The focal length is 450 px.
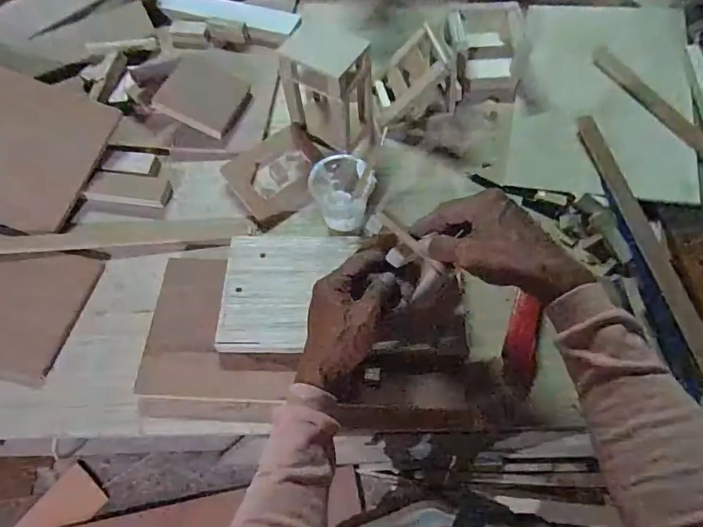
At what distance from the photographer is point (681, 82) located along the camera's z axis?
0.624m

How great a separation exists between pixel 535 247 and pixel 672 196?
0.354m

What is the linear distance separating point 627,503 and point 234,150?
574 mm

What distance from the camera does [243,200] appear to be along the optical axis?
0.594m

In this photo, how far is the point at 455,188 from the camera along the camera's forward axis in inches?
23.44

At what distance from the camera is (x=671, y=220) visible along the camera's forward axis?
549 mm

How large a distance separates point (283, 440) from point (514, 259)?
231 millimetres

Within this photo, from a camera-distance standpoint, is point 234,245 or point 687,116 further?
point 687,116

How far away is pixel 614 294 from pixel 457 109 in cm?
34.5

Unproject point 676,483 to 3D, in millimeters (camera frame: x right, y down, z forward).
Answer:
(199, 135, 277)

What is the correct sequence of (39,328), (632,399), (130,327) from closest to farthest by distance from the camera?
(632,399), (130,327), (39,328)

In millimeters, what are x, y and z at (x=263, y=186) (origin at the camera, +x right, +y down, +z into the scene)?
(-117, -103, 603)

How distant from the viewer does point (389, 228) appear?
1.531 feet

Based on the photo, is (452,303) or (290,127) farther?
(290,127)

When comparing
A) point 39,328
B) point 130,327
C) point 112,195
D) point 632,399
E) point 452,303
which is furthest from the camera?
point 39,328

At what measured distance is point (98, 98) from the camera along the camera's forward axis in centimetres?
67.4

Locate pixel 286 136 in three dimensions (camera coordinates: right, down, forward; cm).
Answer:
(-9.0, -17.7, 62.9)

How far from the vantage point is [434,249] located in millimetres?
410

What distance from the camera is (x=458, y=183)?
23.68 inches

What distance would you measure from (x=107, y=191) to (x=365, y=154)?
1.152ft

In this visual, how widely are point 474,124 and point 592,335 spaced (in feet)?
1.392

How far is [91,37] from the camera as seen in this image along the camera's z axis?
0.733 meters

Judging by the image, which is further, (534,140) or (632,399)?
(534,140)
